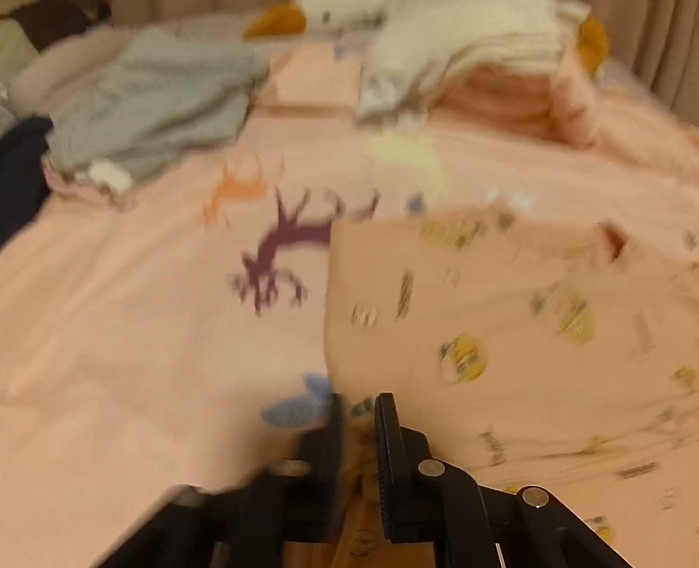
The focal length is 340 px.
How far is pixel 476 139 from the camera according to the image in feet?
0.992

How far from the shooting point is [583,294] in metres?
0.188

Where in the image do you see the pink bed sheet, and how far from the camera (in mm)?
[118,325], 176 mm

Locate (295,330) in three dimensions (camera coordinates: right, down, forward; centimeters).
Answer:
(-2.9, 2.4, 17.7)

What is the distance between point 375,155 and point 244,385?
21.7 centimetres

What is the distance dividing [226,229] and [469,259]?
6.58 inches

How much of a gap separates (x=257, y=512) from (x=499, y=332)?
0.148 metres

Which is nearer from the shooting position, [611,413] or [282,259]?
[611,413]

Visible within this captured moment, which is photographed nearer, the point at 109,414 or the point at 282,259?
the point at 109,414

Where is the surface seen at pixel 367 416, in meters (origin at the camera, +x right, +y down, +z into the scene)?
(0.008, 0.057, 0.139)

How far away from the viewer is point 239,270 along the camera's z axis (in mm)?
206

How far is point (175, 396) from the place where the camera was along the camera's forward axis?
15.0 centimetres

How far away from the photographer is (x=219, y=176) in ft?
0.860

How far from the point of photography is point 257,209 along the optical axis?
24.6cm

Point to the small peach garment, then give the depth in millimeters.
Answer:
[502, 325], 169 millimeters

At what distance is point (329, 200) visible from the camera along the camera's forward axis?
0.820ft

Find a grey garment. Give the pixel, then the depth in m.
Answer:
(157, 101), 0.306 m

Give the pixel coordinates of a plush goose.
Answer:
[421, 12]

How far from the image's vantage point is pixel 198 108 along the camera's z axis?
30.8cm

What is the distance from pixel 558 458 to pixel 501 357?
60 millimetres

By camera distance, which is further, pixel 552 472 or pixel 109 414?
pixel 109 414
